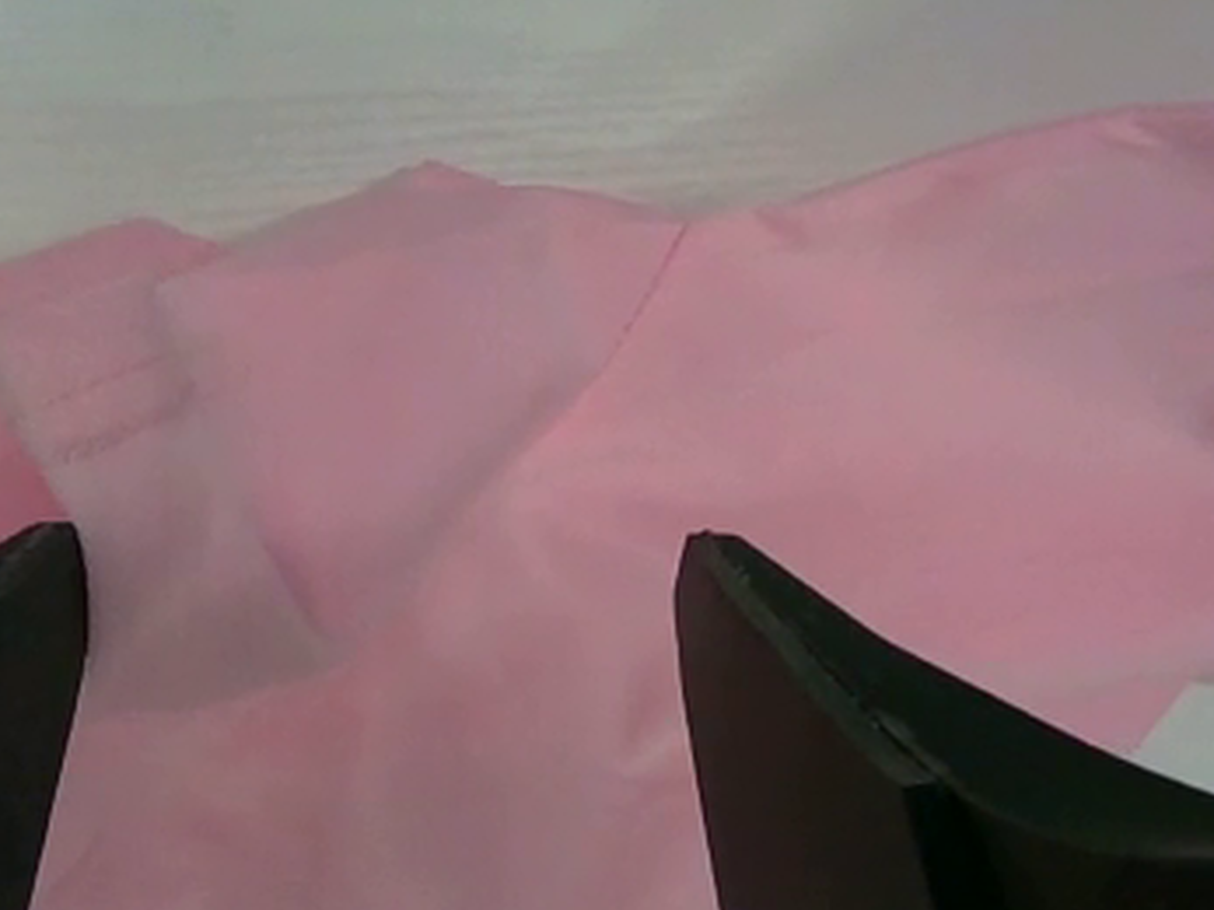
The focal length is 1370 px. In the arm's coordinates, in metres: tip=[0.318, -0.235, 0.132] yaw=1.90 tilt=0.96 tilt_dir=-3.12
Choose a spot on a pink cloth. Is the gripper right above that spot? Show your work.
Pink cloth: at (491, 432)
Going straight down, the gripper lands at: (160, 499)
Gap right in the image ≈ 0.052 m
Gap up in the image ≈ 0.014 m
Image right, in the arm's axes = (cos(yaw), sin(yaw)) = (cos(1.90), sin(1.90)) = (-0.323, 0.946)
Image up, in the arm's axes = (-sin(yaw), cos(yaw)) = (-0.946, -0.323)
Move = gap right * image right + gap up * image up = 0.052 * (-0.323, 0.946) + 0.014 * (-0.946, -0.323) = (-0.030, 0.045) m
Goal = tip + move = (0.318, -0.235) + (-0.030, 0.045) = (0.288, -0.190) m
Length of the move = sqrt((-0.030)^2 + 0.045^2) = 0.054 m
Lined up (within 0.02 m)? 0.054 >= 0.02, so no
